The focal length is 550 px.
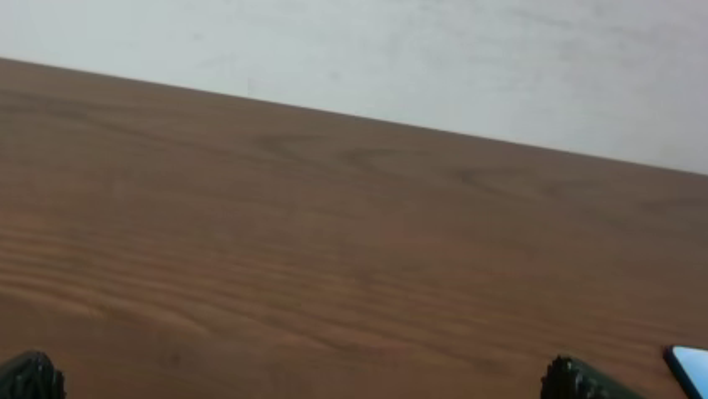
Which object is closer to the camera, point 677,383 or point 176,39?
point 677,383

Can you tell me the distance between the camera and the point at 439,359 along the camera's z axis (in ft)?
1.086

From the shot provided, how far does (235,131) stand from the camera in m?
0.523

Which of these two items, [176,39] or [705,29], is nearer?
[176,39]

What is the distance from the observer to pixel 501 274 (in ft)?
1.376

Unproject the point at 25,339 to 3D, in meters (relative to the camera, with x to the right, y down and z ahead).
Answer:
(-0.173, 0.074, 0.272)

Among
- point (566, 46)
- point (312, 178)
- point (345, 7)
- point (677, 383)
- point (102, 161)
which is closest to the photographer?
point (677, 383)

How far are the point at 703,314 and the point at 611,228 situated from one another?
0.108 m

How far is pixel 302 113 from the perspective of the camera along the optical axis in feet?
1.936

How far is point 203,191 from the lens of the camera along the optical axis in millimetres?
425

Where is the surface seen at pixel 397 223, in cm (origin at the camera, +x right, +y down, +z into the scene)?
(3.4, 1.9, 44.6)

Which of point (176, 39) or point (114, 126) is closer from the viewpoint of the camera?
point (114, 126)

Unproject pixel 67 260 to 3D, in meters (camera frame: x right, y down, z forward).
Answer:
(-0.180, 0.038, 0.327)

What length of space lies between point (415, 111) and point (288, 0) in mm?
185

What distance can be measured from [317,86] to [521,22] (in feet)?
0.725

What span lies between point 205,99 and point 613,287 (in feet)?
1.375

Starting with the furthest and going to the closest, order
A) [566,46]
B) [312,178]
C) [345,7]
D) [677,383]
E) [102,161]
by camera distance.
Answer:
[566,46] → [345,7] → [312,178] → [102,161] → [677,383]

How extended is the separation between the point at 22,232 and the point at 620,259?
0.462m

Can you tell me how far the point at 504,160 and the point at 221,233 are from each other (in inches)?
13.30

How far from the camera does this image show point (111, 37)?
0.549 metres

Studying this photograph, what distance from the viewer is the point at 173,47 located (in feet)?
1.836

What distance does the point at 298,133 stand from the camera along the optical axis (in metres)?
0.548

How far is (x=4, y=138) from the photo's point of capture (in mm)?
426
